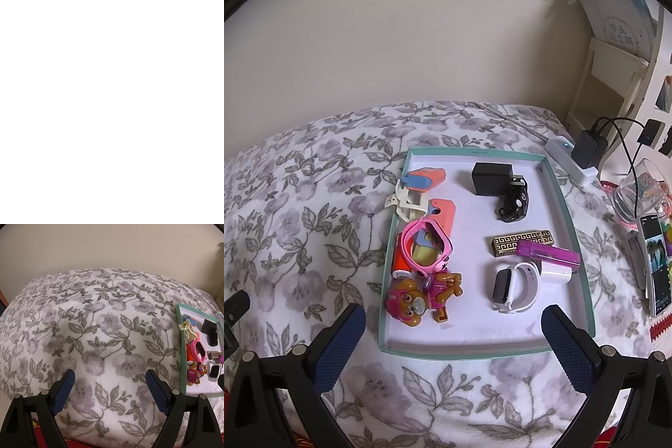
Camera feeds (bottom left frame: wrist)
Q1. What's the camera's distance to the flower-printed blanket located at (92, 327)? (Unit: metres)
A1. 0.282 metres

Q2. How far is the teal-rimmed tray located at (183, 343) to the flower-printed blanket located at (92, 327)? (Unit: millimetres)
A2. 245 millimetres

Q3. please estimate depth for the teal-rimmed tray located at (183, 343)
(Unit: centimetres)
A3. 22.6 centimetres

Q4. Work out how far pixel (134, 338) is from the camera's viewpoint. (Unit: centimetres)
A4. 26.1 centimetres

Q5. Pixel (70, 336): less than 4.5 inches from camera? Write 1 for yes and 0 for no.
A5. 0

